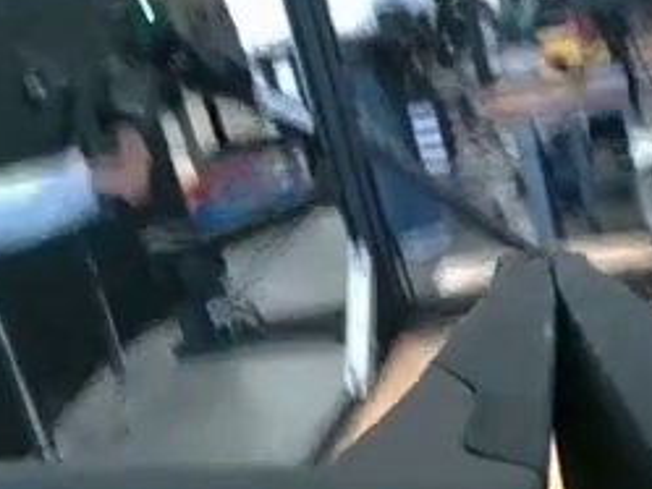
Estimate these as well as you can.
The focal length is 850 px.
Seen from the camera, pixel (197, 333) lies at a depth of 1.058 m.
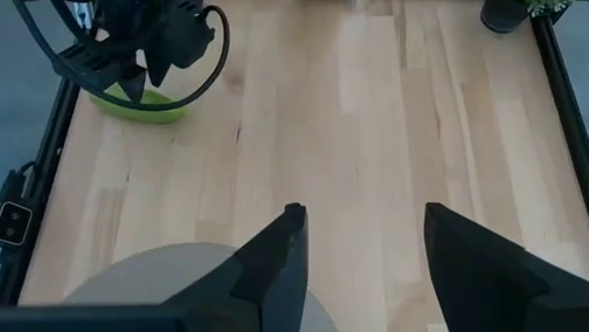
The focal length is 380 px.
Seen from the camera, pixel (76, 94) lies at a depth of 0.564 m.
